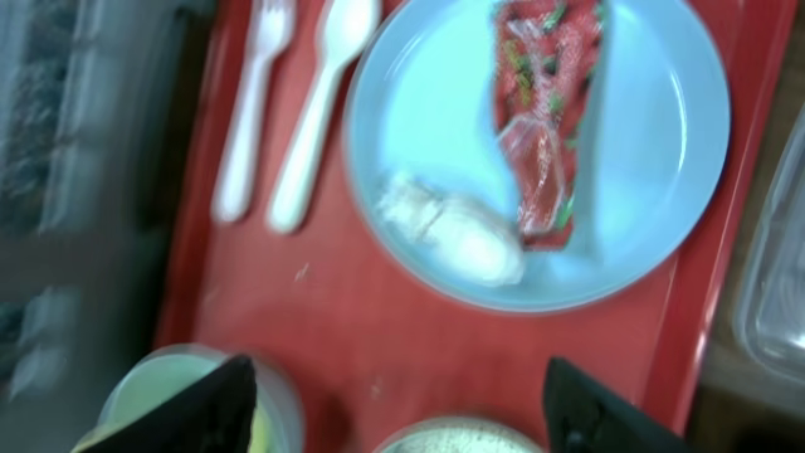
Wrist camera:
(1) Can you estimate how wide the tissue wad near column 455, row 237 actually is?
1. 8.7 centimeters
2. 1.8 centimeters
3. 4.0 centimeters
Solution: 3
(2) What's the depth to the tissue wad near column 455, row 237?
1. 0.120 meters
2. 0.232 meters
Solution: 2
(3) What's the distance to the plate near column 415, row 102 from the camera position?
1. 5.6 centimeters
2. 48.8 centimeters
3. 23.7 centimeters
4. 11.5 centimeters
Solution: 3
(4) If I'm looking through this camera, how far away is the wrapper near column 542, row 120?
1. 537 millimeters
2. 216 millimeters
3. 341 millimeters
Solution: 2
